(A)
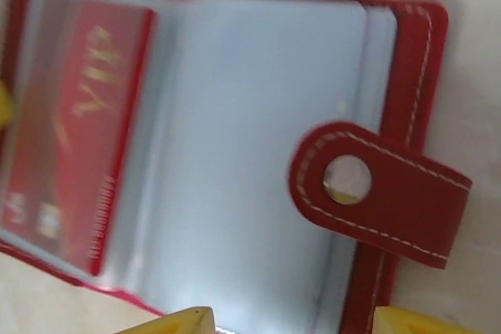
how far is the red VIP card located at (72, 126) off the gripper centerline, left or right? Left 7.3 centimeters
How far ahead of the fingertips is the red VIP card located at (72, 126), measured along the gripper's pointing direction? 6.6 centimeters
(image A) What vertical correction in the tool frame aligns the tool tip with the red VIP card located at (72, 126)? Up 2.1 centimeters
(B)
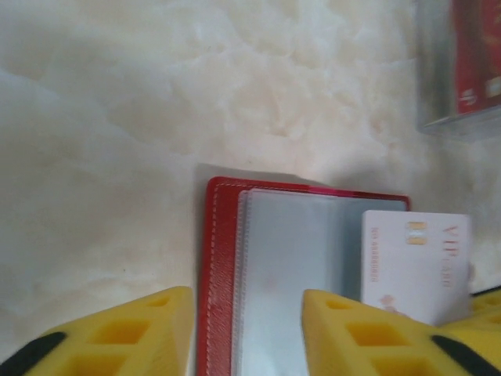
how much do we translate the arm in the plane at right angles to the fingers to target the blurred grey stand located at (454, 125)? Right 15.5 centimeters, up 1.5 centimeters
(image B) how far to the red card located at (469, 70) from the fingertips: 22.0 centimeters
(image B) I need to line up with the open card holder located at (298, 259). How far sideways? Right 2.7 centimeters
